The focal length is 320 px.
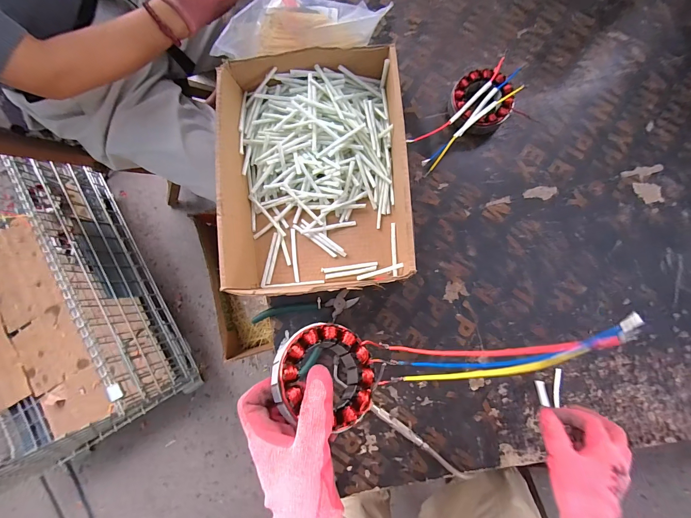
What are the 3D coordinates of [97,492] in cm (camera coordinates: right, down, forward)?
(-82.1, 77.4, 104.7)

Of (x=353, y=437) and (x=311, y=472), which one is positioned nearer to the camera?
(x=311, y=472)

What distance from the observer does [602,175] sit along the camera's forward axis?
1.516 feet

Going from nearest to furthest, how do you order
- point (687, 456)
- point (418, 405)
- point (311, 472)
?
point (311, 472)
point (418, 405)
point (687, 456)

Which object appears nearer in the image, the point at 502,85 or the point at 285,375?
the point at 285,375

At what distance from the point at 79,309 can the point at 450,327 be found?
0.806 metres

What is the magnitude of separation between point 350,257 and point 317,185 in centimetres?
11.6

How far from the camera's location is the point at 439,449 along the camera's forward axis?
43.4 cm

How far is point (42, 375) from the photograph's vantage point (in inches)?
38.26

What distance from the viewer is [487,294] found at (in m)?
0.453

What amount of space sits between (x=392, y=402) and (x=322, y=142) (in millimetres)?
388

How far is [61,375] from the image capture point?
96.4 cm

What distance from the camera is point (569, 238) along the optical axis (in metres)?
0.454

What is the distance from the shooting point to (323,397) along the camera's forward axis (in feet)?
0.765

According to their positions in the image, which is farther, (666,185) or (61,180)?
(61,180)

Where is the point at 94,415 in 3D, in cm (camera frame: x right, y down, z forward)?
(-77.9, 48.4, 98.1)

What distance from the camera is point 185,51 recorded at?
689 mm

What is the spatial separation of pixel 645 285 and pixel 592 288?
72 millimetres

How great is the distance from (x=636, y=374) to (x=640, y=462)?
754 millimetres

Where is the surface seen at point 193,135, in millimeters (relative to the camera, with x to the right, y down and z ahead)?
(-310, -252, 644)

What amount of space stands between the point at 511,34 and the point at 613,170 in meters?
0.264

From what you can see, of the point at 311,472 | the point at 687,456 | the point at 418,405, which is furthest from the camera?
the point at 687,456

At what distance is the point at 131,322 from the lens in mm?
841
